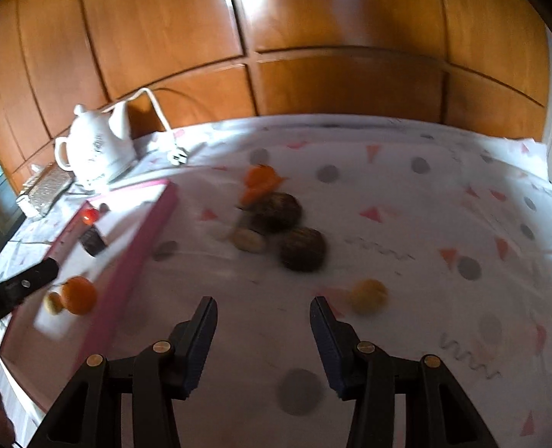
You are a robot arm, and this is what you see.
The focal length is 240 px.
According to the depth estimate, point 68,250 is twenty-five centimetres from the camera.
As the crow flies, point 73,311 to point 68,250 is sixteen centimetres.
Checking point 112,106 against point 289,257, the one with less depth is point 289,257.
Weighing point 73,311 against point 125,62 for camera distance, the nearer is point 73,311.
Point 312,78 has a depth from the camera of thirty-seven centimetres.
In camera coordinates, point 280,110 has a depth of forty-three centimetres.
